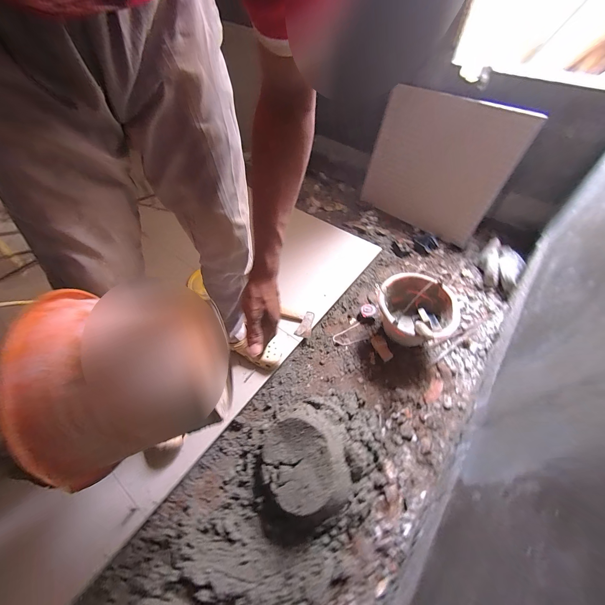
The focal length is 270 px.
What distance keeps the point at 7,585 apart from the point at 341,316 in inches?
49.21

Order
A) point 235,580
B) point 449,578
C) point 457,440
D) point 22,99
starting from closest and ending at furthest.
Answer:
1. point 22,99
2. point 449,578
3. point 235,580
4. point 457,440

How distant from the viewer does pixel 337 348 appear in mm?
936

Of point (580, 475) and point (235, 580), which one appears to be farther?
point (235, 580)

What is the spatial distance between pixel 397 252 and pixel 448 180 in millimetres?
539

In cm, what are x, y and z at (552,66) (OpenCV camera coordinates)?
(96.4, -91.1, 102.7)

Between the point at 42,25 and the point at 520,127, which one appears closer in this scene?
the point at 42,25

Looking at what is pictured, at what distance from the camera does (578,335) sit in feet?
1.598

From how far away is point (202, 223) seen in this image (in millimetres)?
539

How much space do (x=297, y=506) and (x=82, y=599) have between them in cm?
53.2

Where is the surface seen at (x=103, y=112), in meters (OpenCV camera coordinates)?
(-0.271, -0.260, 0.363)

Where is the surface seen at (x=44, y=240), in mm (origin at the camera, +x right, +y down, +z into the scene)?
(-411, -98, 424)

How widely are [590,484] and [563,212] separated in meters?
0.956

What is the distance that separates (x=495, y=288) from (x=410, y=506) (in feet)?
2.752

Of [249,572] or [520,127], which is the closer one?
[249,572]

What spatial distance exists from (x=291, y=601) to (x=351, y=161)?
67.99 inches

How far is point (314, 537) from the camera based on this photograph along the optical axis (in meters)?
0.621

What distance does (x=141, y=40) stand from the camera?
346 mm

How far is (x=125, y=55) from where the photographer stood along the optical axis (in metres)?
0.343

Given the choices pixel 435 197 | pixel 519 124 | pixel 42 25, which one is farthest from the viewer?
pixel 435 197

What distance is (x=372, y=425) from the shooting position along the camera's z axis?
0.760 m

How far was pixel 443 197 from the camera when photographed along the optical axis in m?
1.395

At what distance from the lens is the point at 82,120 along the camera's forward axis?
1.204ft
